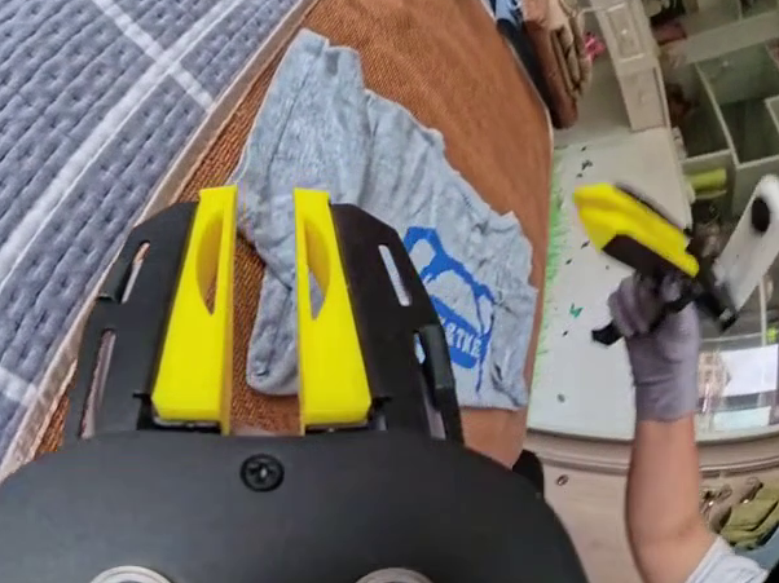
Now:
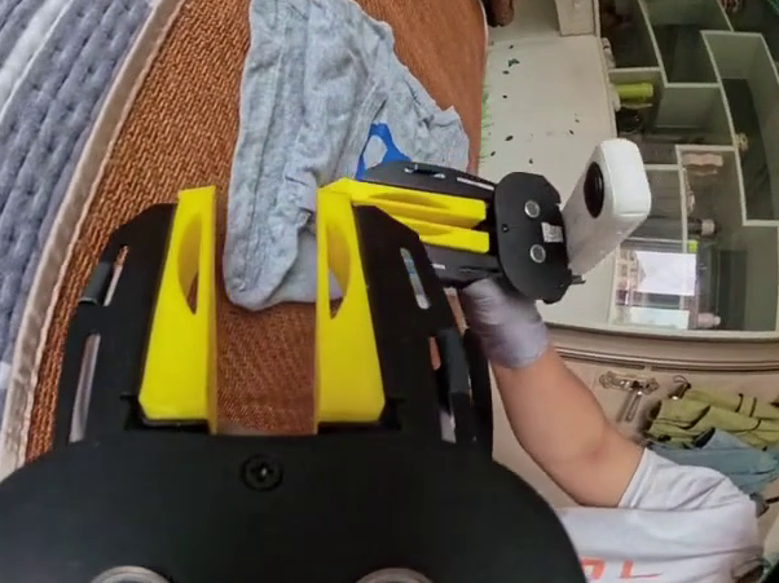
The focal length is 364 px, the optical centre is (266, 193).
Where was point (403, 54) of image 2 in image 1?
[455, 160]
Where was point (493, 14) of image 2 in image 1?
[558, 117]
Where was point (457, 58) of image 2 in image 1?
[519, 163]
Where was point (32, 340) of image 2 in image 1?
[61, 372]
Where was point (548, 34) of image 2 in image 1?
[618, 132]
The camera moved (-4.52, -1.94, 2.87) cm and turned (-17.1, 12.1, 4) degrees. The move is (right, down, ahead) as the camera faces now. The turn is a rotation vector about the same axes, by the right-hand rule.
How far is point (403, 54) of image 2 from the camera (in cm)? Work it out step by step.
In image 1: (455, 160)
Lens distortion: too large to triangulate
Estimated depth ≈ 66.7 cm
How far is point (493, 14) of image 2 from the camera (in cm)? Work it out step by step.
In image 1: (558, 117)
Lens distortion: too large to triangulate
Estimated depth ≈ 125.2 cm
